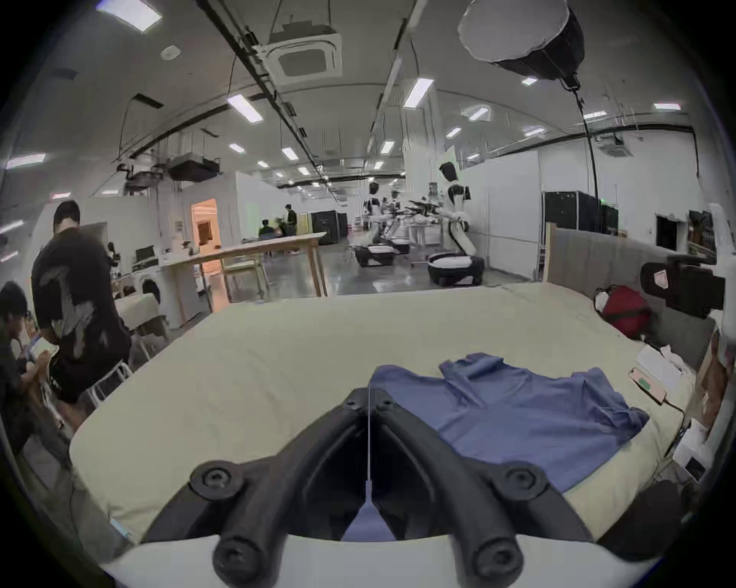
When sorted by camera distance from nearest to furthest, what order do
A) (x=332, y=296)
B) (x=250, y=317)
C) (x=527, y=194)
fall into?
(x=250, y=317) → (x=332, y=296) → (x=527, y=194)

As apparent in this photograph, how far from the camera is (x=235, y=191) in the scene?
17.780 ft

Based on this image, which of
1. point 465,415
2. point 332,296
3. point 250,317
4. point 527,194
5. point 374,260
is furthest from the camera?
point 374,260

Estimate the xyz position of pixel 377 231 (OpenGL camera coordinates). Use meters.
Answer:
(0.157, 1.135, -3.800)

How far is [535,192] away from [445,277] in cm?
165.7

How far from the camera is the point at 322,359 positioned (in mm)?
583

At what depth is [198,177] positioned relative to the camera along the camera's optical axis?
4688mm

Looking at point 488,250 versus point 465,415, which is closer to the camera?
point 465,415

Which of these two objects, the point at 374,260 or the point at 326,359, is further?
the point at 374,260

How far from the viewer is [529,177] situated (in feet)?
6.604

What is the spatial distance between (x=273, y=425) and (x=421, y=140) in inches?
259.75

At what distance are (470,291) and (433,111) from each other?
6337 mm

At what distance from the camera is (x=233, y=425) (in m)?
0.345

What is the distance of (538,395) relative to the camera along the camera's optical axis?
1.116 ft

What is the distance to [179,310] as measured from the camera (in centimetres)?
178.9

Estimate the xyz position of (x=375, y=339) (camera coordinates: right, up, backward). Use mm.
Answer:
(23, -141, -678)

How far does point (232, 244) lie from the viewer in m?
5.936

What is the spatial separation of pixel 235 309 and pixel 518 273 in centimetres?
324.5

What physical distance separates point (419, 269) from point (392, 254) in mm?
591

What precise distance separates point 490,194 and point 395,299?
2.964 m

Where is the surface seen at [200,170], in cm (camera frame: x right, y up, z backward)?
(-489.7, 363.5, -440.7)

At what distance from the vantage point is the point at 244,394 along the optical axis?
44.0 centimetres

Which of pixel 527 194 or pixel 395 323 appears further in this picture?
pixel 527 194
